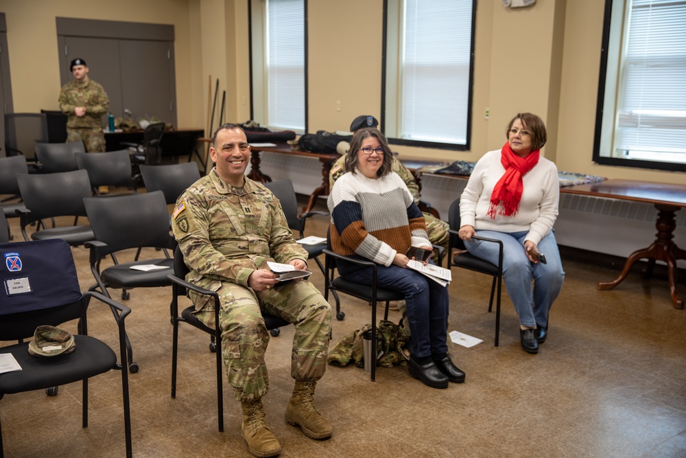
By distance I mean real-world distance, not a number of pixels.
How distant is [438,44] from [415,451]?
5.02 metres

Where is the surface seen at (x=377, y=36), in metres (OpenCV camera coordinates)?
(0.38, -2.10, 7.18)

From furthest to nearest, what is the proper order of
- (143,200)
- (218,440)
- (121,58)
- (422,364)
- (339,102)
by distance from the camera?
(121,58) > (339,102) > (143,200) > (422,364) > (218,440)

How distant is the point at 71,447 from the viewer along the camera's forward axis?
2605 mm

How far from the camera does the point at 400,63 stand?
7.14 m

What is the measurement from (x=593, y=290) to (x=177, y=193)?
10.3 feet

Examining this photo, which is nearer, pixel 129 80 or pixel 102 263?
pixel 102 263

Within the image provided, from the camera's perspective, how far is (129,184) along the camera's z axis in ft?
18.3

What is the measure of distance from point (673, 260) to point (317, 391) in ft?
9.51

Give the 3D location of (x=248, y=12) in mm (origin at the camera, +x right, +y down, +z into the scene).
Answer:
(-1310, -3001, 9133)

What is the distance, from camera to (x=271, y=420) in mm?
2840

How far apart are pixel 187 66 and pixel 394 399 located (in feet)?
27.5

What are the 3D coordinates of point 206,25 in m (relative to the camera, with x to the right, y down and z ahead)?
(-1.97, -2.95, 9.52)

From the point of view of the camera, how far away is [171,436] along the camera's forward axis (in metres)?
2.70

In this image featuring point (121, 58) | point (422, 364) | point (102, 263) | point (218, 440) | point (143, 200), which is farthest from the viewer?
point (121, 58)

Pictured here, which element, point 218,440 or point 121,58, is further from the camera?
point 121,58

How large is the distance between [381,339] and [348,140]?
151 inches

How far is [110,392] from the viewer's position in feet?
10.1

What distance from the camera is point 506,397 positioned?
3.07 metres

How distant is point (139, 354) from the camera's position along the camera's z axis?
11.6 feet

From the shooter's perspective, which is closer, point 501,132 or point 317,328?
point 317,328

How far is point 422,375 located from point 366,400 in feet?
1.10

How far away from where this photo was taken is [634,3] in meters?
5.17
